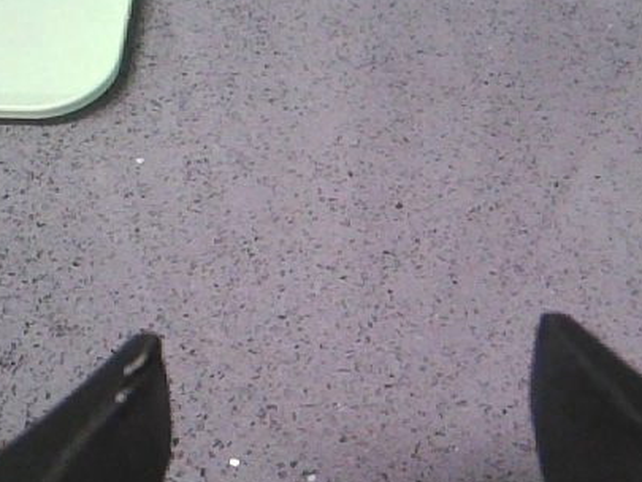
The depth offset of the spot at [441, 73] relative to the spot at [374, 275] is 0.057 m.
The depth offset of the spot at [490, 27] relative to the spot at [45, 195] is 0.060 m.
The distance between the lens and the spot at [606, 295] is 0.323 m.
